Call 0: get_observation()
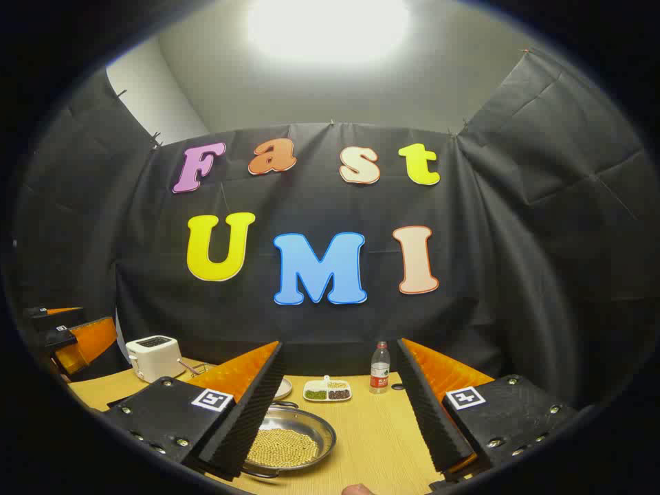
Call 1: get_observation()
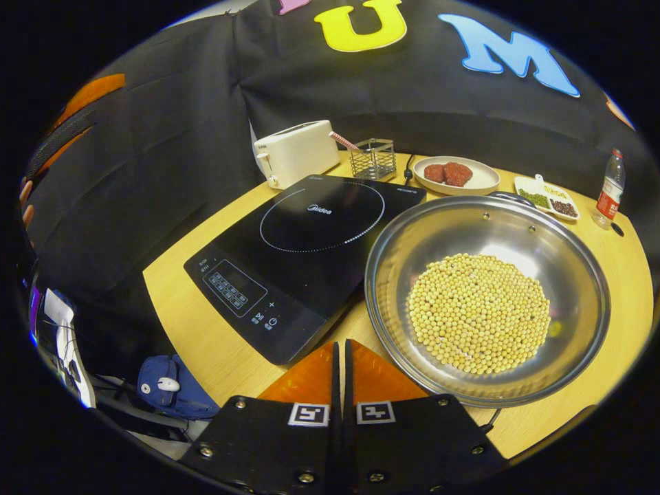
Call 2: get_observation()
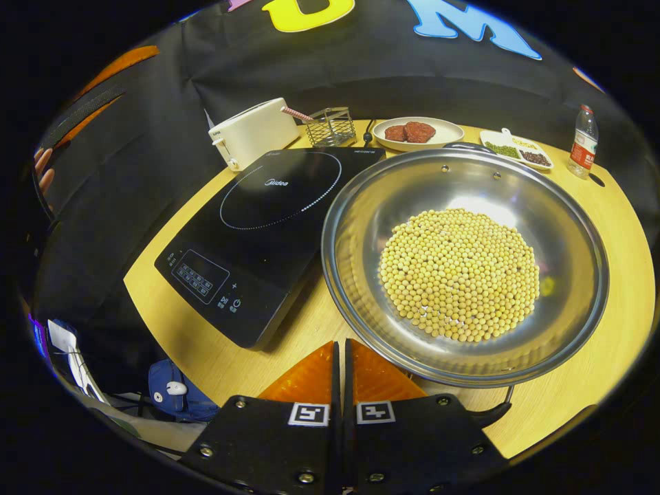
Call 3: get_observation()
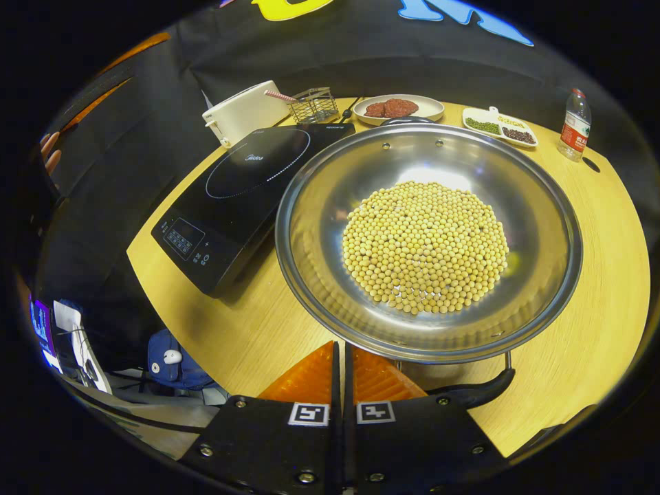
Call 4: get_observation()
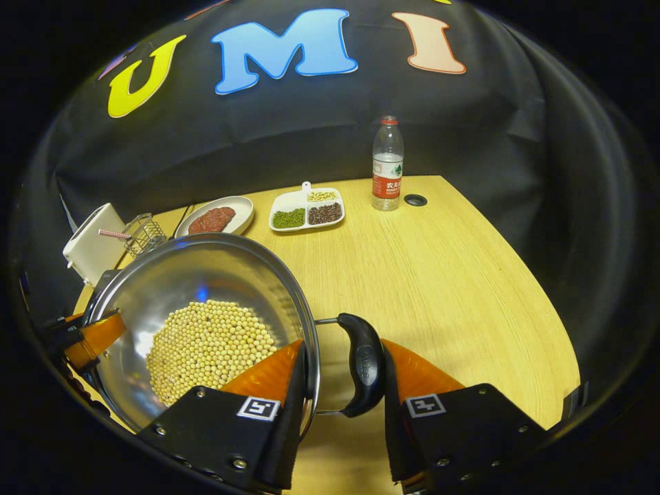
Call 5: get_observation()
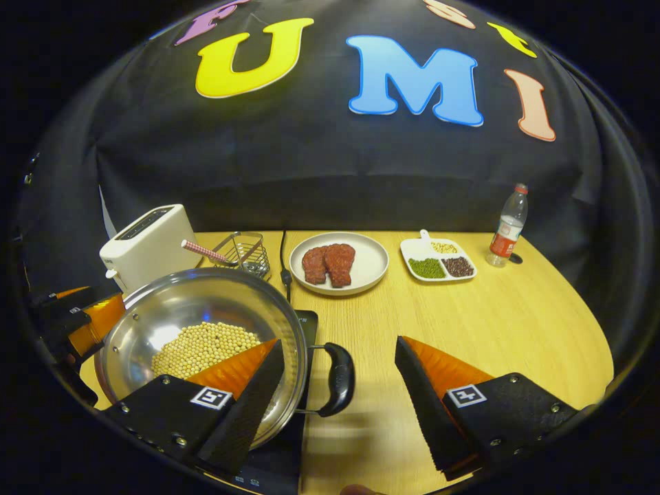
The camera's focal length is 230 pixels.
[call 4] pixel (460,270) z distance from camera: 313 mm
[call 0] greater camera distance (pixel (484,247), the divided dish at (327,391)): pixel (484,247)
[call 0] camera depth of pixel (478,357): 681 mm
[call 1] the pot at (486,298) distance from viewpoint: 198 mm
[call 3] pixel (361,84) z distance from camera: 516 mm
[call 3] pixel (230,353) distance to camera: 201 mm
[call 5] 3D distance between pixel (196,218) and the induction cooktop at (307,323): 532 mm
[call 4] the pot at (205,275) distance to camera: 213 mm
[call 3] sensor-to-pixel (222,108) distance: 388 mm
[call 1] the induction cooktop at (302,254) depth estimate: 270 mm
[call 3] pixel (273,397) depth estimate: 72 mm
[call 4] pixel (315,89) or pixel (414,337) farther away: pixel (315,89)
